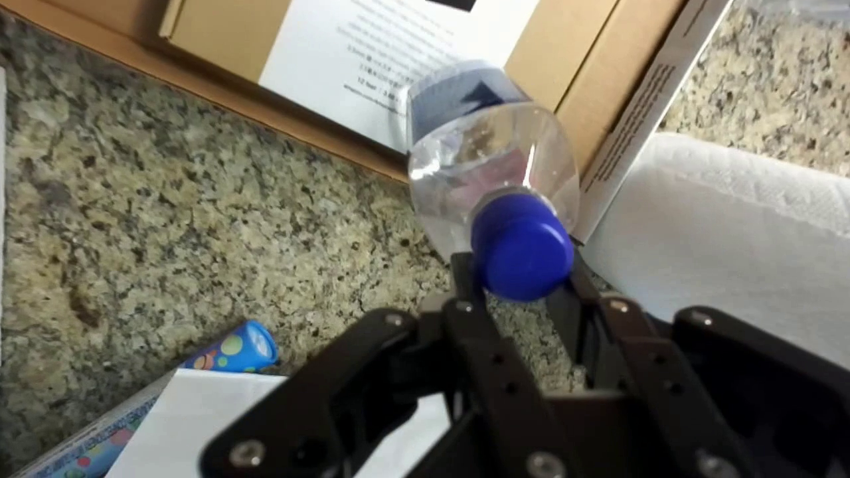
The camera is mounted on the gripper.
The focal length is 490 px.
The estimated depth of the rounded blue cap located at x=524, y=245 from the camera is 14.5 cm.
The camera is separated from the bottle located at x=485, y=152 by 18.4 cm.
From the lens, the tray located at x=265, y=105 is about 28.9 cm away.
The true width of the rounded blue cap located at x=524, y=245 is 2.9 cm.
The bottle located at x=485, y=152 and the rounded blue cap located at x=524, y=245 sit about 5.3 cm from each other.
